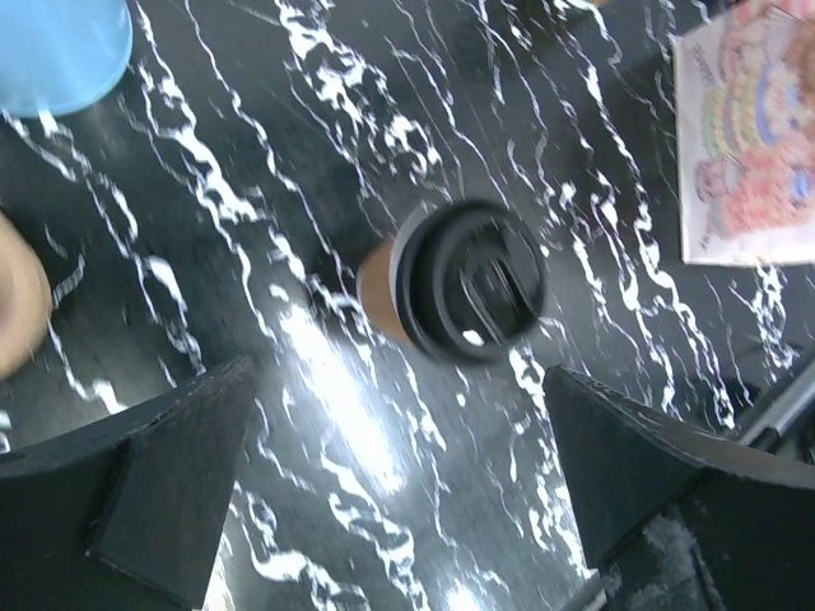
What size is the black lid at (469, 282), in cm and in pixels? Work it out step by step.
Real size ≈ 7.8 cm
Edge pixels: (469, 201), (469, 360)
Apparent size = 360 − 201 = 159 px
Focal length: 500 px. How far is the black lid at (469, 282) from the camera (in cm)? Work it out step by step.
Distance = focal length × real size / apparent size = 500 × 7.8 / 159 = 24.5 cm
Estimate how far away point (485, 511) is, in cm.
36.9
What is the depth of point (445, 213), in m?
0.242
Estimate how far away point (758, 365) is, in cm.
51.2
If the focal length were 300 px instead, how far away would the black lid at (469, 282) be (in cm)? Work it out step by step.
Distance = focal length × real size / apparent size = 300 × 7.8 / 159 = 14.7 cm
